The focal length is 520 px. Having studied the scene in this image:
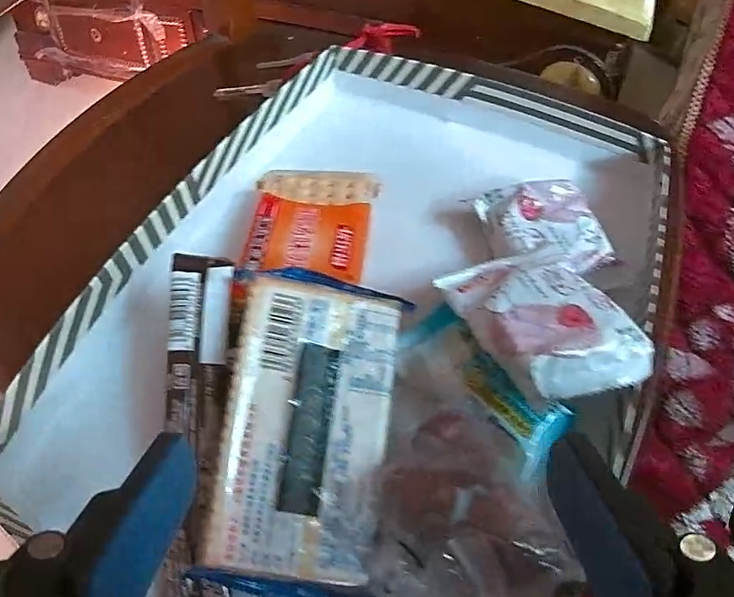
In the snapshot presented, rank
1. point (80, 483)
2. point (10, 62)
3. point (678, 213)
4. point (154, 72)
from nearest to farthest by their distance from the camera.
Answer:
1. point (80, 483)
2. point (678, 213)
3. point (154, 72)
4. point (10, 62)

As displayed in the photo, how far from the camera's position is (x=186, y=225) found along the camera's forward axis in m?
0.249

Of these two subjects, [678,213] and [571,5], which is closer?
[678,213]

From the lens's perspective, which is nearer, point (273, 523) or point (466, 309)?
point (273, 523)

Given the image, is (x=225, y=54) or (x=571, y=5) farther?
(x=571, y=5)

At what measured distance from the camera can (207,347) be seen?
7.36 inches

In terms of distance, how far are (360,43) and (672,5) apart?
121.1 cm

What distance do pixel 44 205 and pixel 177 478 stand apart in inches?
10.80

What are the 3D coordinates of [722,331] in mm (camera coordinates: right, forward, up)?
(203, 245, -19)

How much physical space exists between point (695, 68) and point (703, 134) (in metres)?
0.118

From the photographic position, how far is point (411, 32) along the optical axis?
392mm

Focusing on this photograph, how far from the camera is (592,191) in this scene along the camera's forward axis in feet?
0.912

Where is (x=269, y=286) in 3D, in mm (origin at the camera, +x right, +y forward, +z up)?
(-35, 185, 4)

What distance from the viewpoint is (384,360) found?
185mm

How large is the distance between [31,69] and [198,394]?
1.480 meters

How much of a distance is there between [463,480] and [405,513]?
2.2 cm

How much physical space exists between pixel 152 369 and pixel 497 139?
0.777ft

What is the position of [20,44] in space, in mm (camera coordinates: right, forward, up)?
(-958, 1069, 701)

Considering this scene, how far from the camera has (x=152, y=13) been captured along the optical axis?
77.1 cm

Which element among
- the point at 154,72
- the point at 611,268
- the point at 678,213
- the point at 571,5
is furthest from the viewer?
the point at 571,5

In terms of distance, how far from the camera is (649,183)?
0.263 m

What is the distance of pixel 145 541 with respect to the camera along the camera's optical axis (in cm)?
8.3

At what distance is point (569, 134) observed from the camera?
28.4 cm
